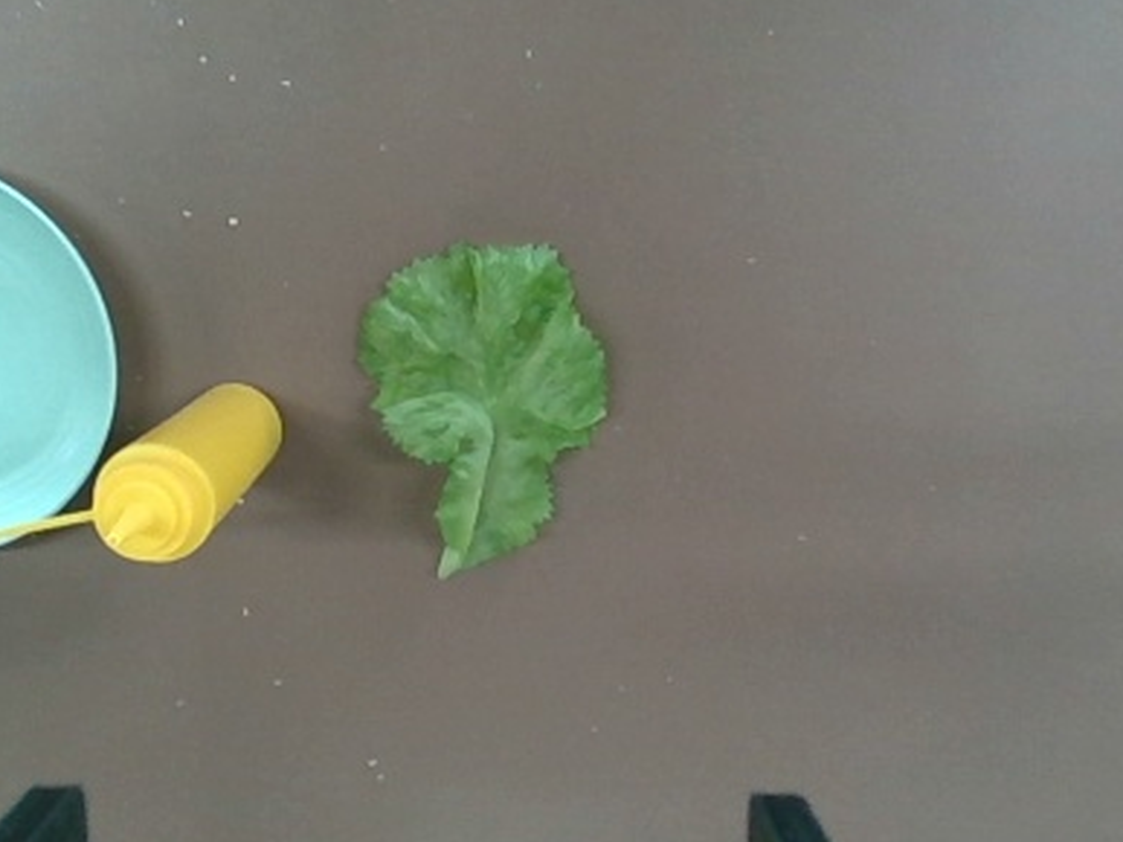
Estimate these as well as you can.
Turn this photo 90° to the right: does the yellow squeeze bottle @ column 163, row 492 end up below or above the leaf? Format: JSON
Answer: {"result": "above"}
Which half of the frame is the worse place to drop a tool that must not touch the yellow squeeze bottle @ column 163, row 492, right or left? Format: JSON
Answer: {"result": "left"}
If you crop this photo from the bottom edge upward, is the yellow squeeze bottle @ column 163, row 492 the last of the two to be cut away, compared with the leaf? Format: JSON
Answer: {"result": "no"}
Once the picture is rotated 180 degrees, which would have the larger top-origin y pixel value, the yellow squeeze bottle @ column 163, row 492 or the leaf? Format: JSON
Answer: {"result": "the leaf"}
